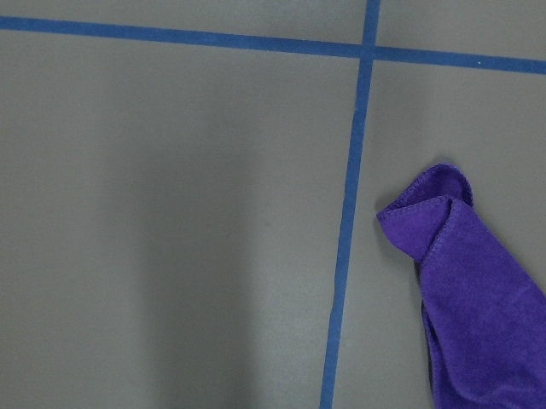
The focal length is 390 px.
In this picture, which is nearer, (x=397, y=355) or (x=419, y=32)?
(x=419, y=32)

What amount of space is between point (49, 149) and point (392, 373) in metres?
0.331

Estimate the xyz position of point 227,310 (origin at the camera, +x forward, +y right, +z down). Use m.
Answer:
(0.323, -0.038, 0.088)

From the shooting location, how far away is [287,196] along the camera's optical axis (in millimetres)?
311

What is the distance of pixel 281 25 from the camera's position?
0.297m

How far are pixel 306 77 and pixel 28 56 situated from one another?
218 mm

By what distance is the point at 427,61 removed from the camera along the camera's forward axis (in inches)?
11.64

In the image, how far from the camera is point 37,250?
12.73 inches

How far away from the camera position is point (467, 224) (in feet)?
0.890

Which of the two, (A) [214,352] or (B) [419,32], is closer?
(B) [419,32]

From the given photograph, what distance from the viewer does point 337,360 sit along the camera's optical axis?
323mm

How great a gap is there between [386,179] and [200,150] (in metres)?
0.147

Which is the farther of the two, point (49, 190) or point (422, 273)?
point (49, 190)

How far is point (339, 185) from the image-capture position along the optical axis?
0.309 metres

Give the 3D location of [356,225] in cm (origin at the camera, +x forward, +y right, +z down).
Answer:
(31.2, 6.5, 1.8)

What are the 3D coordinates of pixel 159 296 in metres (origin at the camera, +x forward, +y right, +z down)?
(0.324, -0.094, 0.076)

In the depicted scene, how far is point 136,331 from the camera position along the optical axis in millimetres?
327

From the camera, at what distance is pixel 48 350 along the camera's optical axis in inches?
13.07

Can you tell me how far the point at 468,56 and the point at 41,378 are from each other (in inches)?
17.04

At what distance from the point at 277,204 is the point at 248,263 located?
54 millimetres

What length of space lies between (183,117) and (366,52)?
14.8 cm
